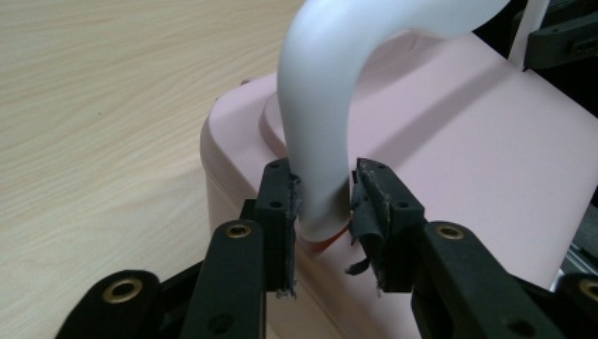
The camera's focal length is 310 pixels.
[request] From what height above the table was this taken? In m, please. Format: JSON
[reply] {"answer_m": 0.250}
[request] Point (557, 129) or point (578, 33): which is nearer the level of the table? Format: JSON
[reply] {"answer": "point (557, 129)"}
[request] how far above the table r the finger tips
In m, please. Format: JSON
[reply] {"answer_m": 0.155}
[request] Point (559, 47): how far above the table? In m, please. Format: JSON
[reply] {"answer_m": 0.176}
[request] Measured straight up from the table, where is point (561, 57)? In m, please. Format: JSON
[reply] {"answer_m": 0.172}
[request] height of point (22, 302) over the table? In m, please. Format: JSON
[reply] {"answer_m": 0.000}
